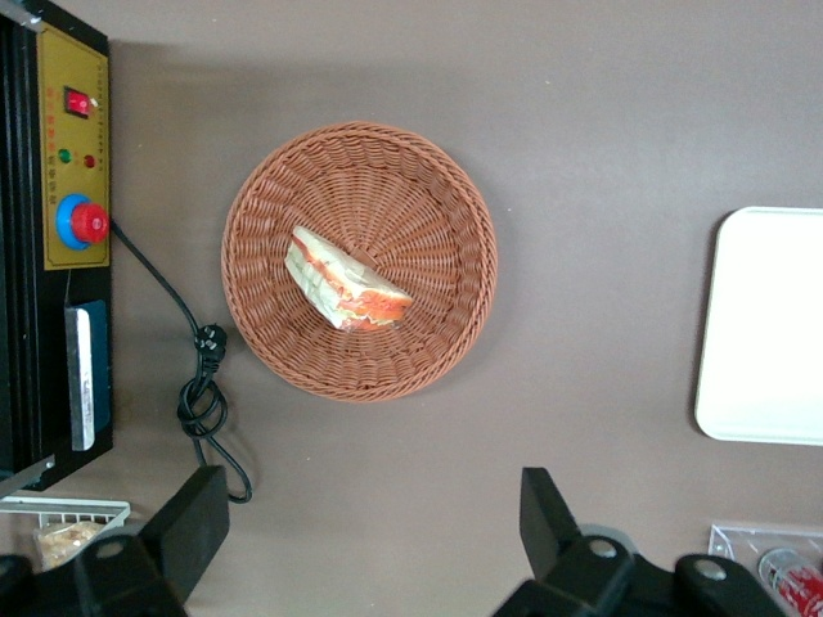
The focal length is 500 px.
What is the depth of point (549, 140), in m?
0.55
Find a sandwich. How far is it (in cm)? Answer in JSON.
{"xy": [345, 287], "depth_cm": 46.6}
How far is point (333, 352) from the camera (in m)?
0.58
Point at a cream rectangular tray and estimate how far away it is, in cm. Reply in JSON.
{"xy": [773, 321], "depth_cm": 55.7}
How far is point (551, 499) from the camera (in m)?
0.12
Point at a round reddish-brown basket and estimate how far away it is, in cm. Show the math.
Position in the image: (412, 193)
Edges: (359, 122), (359, 401)
Apparent size = 401 - 122 = 279 px
True size ≈ 29.3 cm
Depth = focal length * true size / apparent size = 500 * 29.3 / 279 = 52.5 cm
